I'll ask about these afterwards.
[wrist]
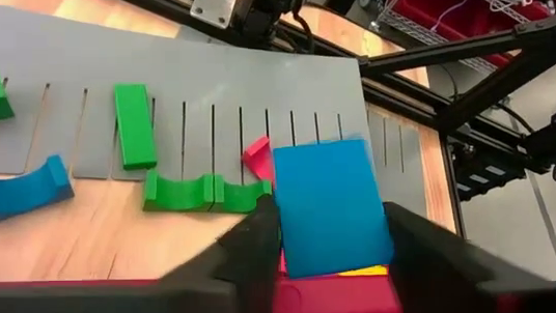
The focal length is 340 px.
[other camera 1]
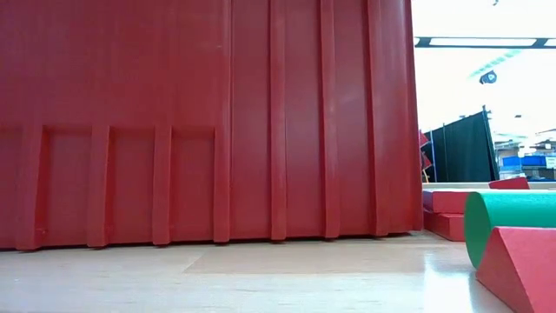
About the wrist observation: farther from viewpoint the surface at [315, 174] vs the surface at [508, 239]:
surface at [508, 239]
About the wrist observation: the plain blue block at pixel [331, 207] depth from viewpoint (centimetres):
10
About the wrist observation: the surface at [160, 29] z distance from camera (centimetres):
43
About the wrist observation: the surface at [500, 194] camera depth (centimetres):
194
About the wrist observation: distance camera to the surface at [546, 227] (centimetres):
197
